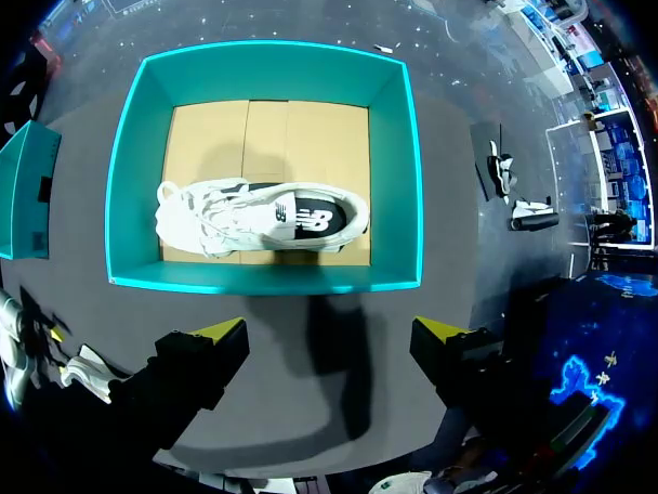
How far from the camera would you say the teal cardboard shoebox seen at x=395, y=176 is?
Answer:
288 mm
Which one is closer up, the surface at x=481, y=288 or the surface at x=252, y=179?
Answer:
the surface at x=252, y=179
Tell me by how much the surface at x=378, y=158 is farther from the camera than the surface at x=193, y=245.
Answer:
80 mm
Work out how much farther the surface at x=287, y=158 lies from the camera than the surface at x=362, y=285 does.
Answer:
107 mm
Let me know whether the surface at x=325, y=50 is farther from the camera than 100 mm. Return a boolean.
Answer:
true
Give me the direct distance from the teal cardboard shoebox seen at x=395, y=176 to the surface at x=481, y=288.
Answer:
1604 mm
